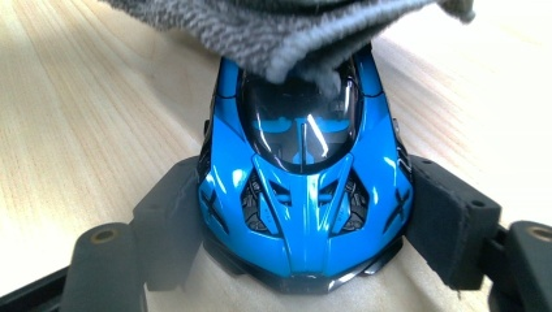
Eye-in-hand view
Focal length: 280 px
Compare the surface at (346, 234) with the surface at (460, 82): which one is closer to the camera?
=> surface at (346, 234)
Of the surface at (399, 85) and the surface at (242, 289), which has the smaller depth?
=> surface at (242, 289)
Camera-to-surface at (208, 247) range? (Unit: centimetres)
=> 9.0
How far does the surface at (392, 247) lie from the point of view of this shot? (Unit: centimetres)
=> 7.5
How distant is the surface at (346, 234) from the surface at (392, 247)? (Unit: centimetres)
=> 1.2
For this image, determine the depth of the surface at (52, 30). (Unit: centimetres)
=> 16.4
